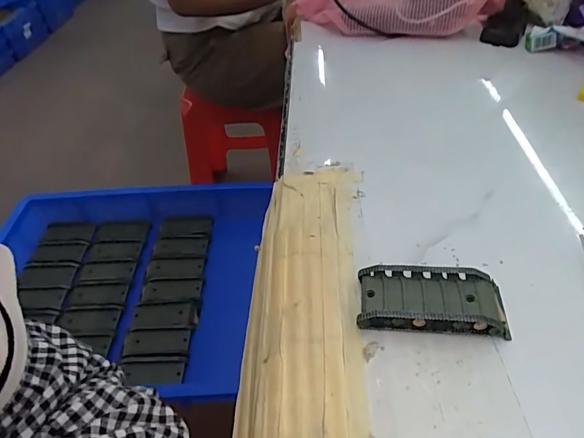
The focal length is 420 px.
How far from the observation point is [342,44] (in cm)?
59.5

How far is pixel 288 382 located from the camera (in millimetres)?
256

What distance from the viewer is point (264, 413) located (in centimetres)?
24.7

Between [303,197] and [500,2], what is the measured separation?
1.468 feet

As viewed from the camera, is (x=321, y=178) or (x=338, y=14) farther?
(x=338, y=14)

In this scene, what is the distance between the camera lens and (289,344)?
0.899 ft

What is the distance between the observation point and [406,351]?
272 millimetres

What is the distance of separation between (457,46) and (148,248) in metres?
0.588

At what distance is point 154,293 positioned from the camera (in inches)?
26.25

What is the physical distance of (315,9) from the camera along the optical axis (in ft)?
2.253

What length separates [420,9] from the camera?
0.601 metres

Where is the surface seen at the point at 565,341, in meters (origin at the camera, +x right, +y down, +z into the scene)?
(0.177, 0.079, 0.267)

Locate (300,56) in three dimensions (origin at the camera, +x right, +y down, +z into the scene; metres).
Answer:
(0.012, -0.219, 0.573)

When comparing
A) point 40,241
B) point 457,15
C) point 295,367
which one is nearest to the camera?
point 295,367

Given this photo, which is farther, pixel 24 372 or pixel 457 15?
pixel 457 15

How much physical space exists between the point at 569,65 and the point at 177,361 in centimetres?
67.1

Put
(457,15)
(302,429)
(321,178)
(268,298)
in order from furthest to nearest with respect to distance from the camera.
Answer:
1. (457,15)
2. (321,178)
3. (268,298)
4. (302,429)

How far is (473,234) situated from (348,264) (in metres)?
0.107

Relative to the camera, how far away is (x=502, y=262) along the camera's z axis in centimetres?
31.5

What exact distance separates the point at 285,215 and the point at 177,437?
0.597 feet

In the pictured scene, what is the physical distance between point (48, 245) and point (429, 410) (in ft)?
2.356

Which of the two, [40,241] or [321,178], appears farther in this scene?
[40,241]

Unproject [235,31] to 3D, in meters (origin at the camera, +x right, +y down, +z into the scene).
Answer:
(-0.121, -0.400, 0.911)
